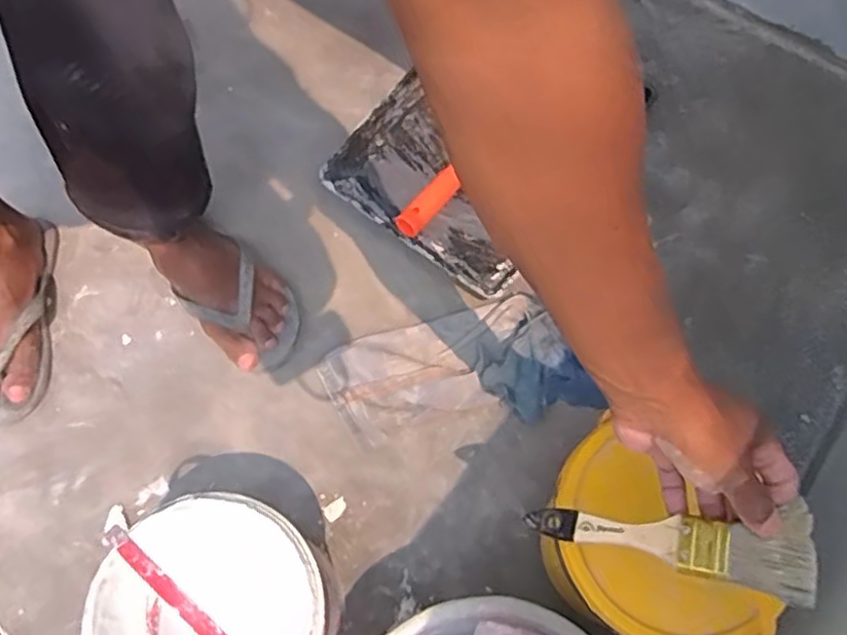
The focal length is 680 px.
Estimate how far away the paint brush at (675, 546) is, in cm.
44.0
